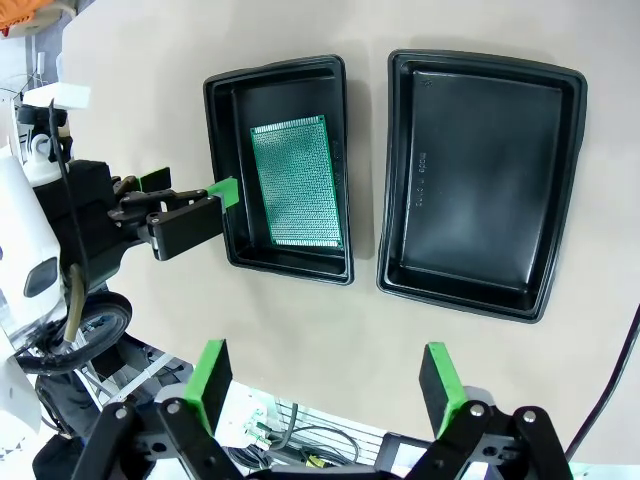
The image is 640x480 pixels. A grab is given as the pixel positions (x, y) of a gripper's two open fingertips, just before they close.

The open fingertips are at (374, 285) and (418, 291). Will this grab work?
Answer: No

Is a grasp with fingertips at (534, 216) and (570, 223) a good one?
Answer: Yes

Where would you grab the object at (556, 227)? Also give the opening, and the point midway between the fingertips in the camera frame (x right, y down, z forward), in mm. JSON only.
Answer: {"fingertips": [[537, 195], [574, 203]], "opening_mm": 32, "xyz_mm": [176, -38, 225]}

